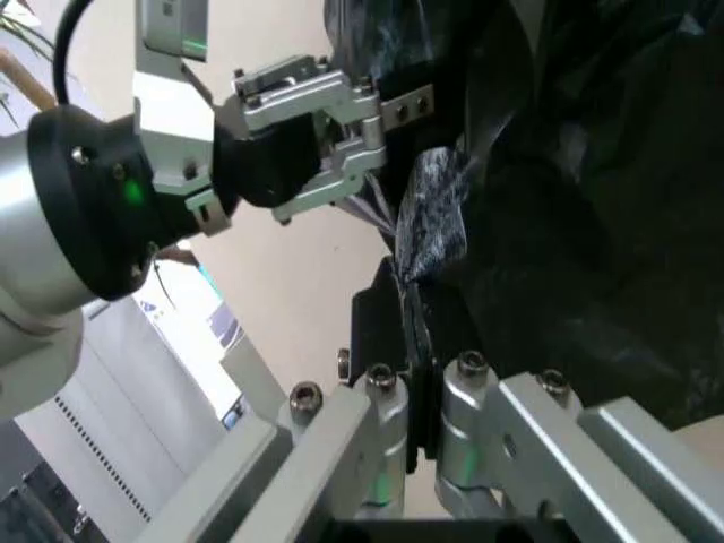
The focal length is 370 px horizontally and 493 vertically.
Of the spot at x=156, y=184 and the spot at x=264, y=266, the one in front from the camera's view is the spot at x=156, y=184.
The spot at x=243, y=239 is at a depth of 60.5 cm.
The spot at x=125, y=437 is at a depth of 104.1 cm.
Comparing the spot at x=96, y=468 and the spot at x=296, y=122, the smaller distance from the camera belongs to the spot at x=296, y=122.
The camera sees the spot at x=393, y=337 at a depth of 11.0 cm.
